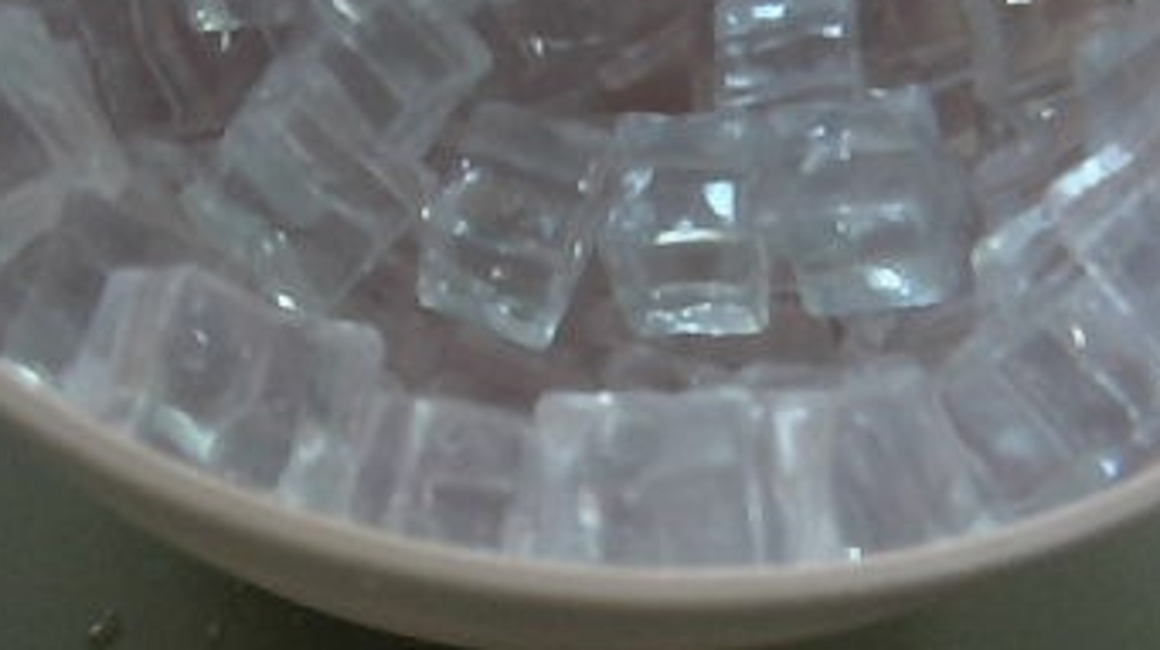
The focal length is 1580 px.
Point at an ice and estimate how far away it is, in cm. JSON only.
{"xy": [511, 226], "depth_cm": 21.1}
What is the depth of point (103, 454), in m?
0.141
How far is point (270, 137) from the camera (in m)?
0.206
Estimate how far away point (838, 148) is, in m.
0.217
